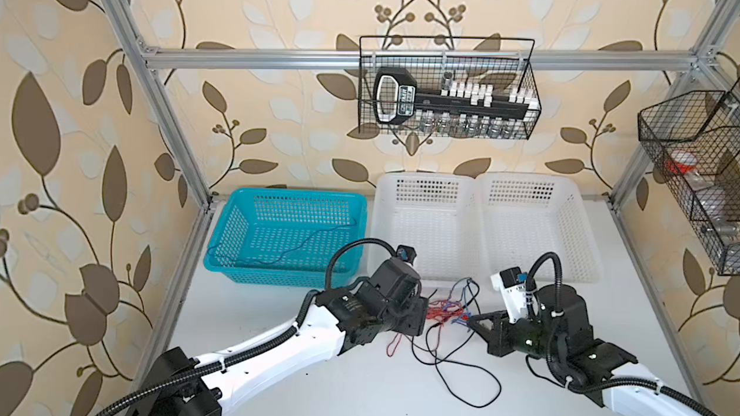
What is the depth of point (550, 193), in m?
1.147
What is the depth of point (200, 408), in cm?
41.7
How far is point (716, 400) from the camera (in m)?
0.904
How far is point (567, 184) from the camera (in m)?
1.126
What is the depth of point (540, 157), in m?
1.149
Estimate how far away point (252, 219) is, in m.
1.147
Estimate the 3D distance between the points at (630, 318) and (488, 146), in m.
0.531
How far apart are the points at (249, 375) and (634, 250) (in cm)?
108.1
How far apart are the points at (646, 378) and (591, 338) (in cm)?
10.7
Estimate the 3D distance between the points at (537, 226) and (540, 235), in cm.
2.9
